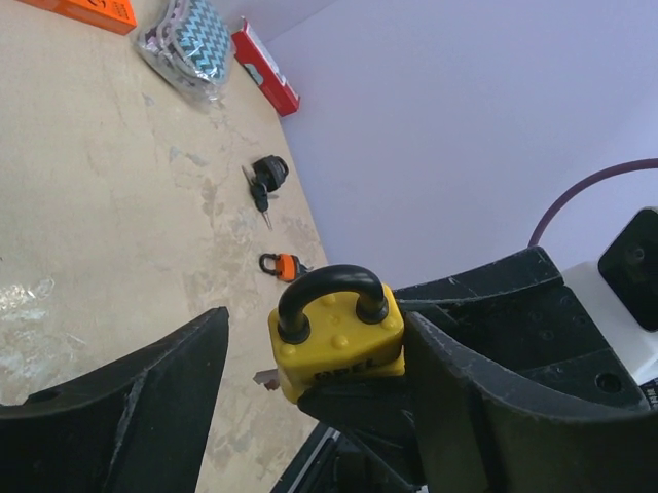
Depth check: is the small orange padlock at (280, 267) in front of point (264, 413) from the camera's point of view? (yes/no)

No

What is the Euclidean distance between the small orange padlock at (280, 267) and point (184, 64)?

320 millimetres

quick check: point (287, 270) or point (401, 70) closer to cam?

Point (287, 270)

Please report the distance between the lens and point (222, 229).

564 millimetres

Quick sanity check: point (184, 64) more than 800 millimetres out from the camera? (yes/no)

No

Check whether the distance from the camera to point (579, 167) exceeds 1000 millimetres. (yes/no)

No

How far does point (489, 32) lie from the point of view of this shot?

688 millimetres

